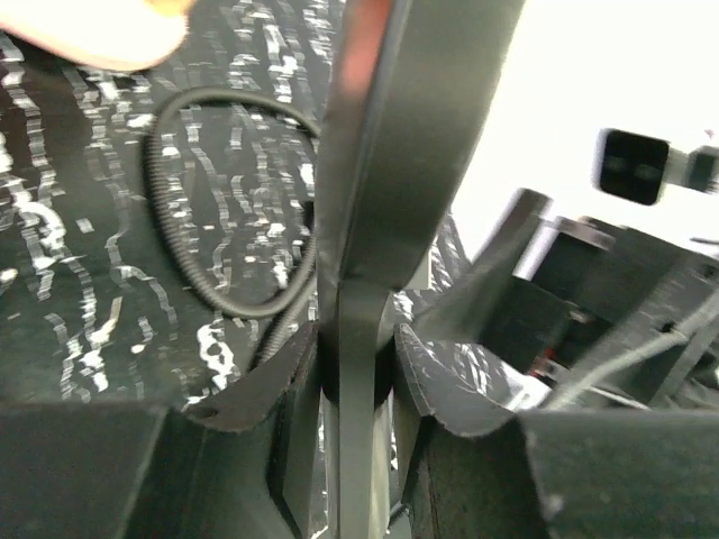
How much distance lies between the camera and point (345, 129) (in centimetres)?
8.7

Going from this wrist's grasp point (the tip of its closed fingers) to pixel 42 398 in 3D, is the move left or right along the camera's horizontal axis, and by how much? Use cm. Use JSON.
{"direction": "left", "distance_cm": 19.1}

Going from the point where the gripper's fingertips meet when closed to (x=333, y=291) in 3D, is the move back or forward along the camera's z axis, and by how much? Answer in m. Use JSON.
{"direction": "back", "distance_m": 0.039}

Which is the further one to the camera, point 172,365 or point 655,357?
point 172,365

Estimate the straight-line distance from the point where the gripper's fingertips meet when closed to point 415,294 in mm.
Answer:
493

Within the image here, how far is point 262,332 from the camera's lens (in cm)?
40.4

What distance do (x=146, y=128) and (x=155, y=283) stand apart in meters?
0.14

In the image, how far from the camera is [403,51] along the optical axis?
7.1 centimetres

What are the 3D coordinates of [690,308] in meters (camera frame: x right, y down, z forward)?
(0.147, 0.015, 0.194)

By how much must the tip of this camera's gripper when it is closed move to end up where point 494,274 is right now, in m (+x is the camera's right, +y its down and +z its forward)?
(0.078, -0.019, 0.101)

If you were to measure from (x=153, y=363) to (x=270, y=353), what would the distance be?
4.26 inches

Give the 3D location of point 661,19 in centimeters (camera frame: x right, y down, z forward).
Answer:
(46.5, -39.4, 67.2)

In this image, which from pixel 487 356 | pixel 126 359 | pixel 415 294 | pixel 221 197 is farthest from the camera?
pixel 487 356

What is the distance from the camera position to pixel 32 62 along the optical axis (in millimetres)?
315

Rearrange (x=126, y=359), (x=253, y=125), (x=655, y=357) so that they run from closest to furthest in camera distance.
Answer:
(x=655, y=357), (x=126, y=359), (x=253, y=125)

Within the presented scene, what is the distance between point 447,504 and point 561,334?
0.720ft

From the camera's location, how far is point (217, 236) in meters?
0.40

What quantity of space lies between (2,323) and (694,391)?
38.4cm

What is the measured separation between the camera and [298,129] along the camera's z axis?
21.15 inches

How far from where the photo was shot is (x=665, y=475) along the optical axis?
0.102ft

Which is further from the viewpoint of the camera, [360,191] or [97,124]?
[97,124]

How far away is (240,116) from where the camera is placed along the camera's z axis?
46.7cm

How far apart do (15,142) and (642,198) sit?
1.327 feet

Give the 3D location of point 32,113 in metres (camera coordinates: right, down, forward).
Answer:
(-0.232, -0.112, 0.305)

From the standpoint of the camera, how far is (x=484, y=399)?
83 mm

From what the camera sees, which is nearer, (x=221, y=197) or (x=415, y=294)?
(x=221, y=197)

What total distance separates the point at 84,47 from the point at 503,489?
1.336ft
